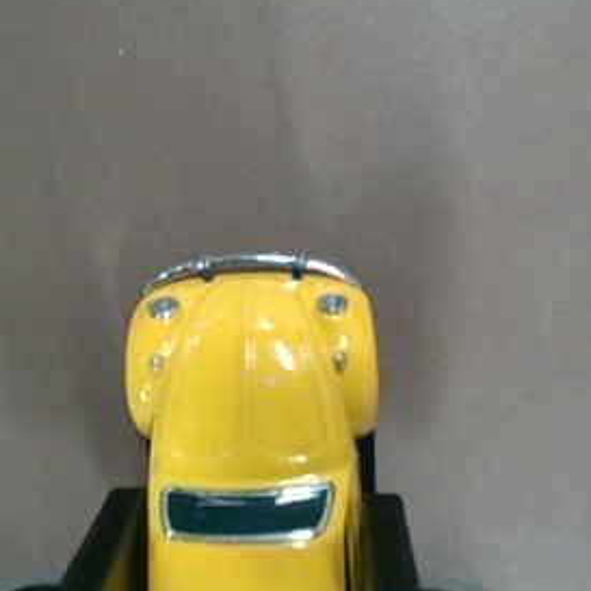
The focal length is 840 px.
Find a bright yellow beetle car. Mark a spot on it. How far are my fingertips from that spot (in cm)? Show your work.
Where the fingertips would meet: at (259, 540), depth: about 16.4 cm
Bright yellow beetle car: at (250, 345), depth: about 14.1 cm
Ahead = object depth - fingertip depth = 14.1 - 16.4 = -2.3 cm
Right of the fingertips: about 0.0 cm
Down from the fingertips: about -4.1 cm
Total distance = sqrt(ahead^2 + right^2 + down^2) = sqrt((-2.3)^2 + 0.0^2 + (-4.1)^2) = 4.7 cm
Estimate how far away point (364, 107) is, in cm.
16.5
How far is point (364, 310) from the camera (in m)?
0.15
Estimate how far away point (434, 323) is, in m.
0.17
